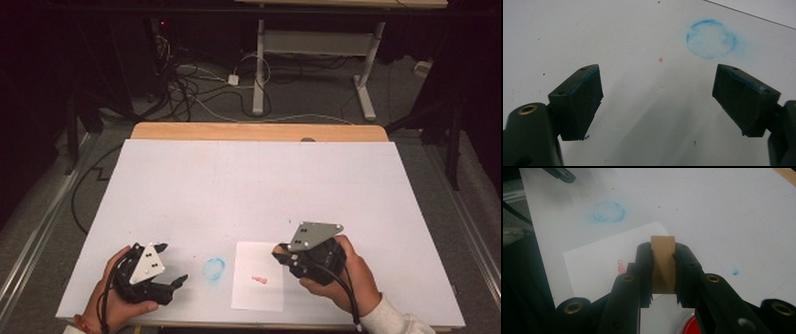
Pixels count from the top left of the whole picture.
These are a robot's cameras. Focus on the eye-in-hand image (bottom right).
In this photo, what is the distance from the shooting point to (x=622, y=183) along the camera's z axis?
0.27 m

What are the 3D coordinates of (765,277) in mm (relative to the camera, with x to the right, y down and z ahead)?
(168, 39, 215)

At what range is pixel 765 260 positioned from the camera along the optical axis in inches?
8.98

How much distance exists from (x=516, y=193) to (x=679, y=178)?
3.934 ft

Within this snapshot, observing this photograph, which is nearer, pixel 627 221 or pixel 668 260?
pixel 668 260

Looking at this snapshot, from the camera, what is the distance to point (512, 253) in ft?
0.81

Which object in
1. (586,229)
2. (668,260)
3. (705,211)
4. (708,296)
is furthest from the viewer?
(705,211)

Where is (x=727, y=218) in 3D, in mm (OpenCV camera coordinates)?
(136, -55, 258)

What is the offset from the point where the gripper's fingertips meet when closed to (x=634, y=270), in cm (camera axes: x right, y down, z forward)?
(-1.7, 0.4, -3.2)

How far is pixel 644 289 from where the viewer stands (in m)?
0.08

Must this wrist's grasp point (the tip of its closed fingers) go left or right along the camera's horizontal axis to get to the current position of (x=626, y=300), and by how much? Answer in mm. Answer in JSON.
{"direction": "left", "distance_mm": 18}

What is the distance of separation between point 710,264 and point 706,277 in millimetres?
153

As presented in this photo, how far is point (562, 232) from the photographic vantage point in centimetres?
21.0

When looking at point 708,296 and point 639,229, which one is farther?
point 639,229

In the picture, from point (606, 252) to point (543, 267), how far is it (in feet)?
0.27

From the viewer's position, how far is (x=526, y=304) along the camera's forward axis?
204 mm

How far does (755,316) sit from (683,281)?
0.04 meters

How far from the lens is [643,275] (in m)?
0.08

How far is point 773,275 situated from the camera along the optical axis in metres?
0.22

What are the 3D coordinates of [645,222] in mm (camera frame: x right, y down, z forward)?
(-5, -44, 234)

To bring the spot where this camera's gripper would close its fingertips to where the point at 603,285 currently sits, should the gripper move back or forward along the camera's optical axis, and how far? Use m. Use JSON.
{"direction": "forward", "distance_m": 0.070}

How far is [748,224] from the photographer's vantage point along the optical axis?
0.26m

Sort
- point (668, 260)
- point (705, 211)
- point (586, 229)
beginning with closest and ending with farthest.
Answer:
point (668, 260)
point (586, 229)
point (705, 211)

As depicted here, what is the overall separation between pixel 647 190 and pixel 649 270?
22.0cm

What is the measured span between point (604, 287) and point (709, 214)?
0.20 meters

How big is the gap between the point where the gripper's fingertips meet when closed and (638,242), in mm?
108

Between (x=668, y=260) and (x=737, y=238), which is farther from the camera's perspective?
(x=737, y=238)
